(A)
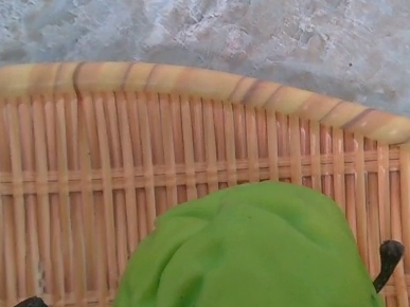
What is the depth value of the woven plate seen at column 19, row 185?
12.8 centimeters
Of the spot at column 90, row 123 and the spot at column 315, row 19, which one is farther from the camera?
the spot at column 315, row 19
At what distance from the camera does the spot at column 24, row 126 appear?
12.7 centimeters
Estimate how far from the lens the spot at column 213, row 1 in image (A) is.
16.7 centimeters
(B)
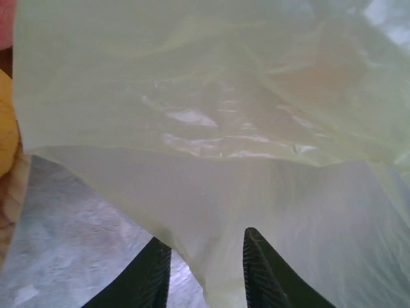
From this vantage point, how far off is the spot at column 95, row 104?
17.1 centimeters
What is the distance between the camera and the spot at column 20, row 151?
12.2 centimeters
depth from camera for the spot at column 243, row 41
21.8 centimeters
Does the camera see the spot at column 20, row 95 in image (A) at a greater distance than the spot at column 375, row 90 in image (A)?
no
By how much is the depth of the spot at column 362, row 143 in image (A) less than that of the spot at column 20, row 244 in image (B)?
2.5 centimeters
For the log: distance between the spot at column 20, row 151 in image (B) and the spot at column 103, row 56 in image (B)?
8.8 centimeters
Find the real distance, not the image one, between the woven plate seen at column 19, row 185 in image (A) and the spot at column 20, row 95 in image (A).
2.7 centimeters
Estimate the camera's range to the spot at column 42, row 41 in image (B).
15.5 centimeters
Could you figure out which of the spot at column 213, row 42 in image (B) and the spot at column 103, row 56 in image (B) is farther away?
the spot at column 213, row 42 in image (B)
